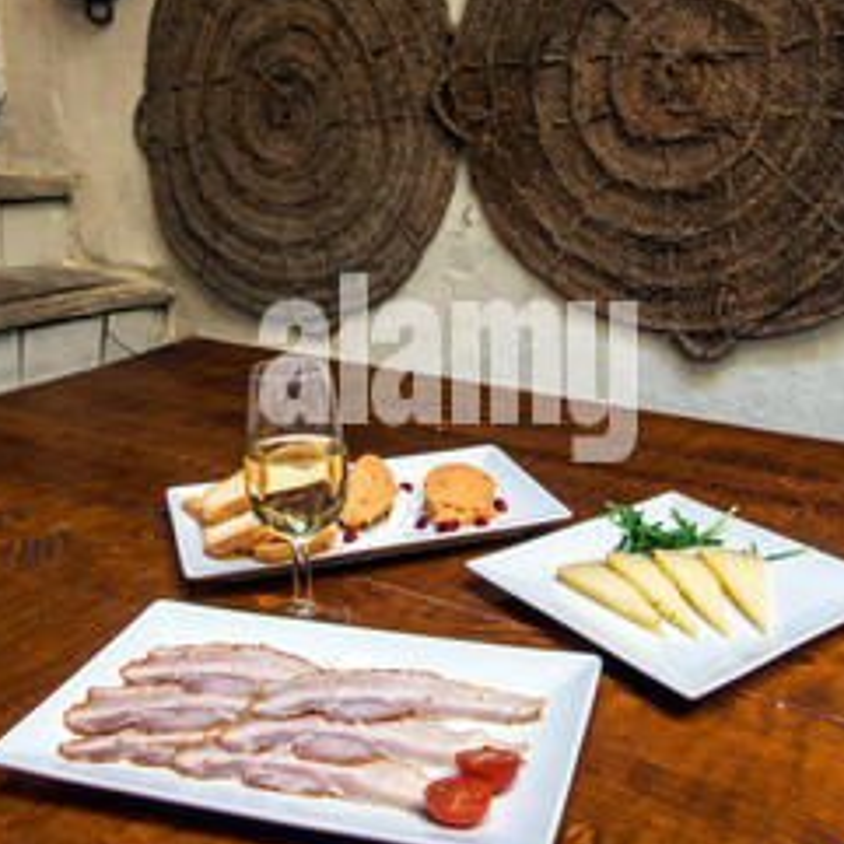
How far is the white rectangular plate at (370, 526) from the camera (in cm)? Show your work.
Endpoints: (172, 538), (540, 482)
True size ≈ 33.8 cm
Size in the image = √((540 − 172)² + (538 − 482)²) = 372 px
Focal length ≈ 1000 px
Distance = focal length × true size ÷ size in the image = 1000 × 33.8 ÷ 372 = 90.9 cm
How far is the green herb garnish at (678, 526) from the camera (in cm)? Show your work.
Endpoints: (605, 514), (728, 524)
True size ≈ 10.4 cm
Size in the image = √((728 − 605)² + (524 − 514)²) = 123 px
Distance = focal length × true size ÷ size in the image = 1000 × 10.4 ÷ 123 = 84.6 cm
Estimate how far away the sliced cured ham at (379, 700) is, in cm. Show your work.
Endpoints: (259, 698), (542, 702)
True size ≈ 17.0 cm
Size in the image = √((542 − 259)² + (702 − 698)²) = 283 px
Distance = focal length × true size ÷ size in the image = 1000 × 17.0 ÷ 283 = 60.1 cm
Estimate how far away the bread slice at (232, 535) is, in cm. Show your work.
Endpoints: (205, 552), (266, 528)
True size ≈ 5.4 cm
Size in the image = √((266 − 205)² + (552 − 528)²) = 66 px
Distance = focal length × true size ÷ size in the image = 1000 × 5.4 ÷ 66 = 81.8 cm
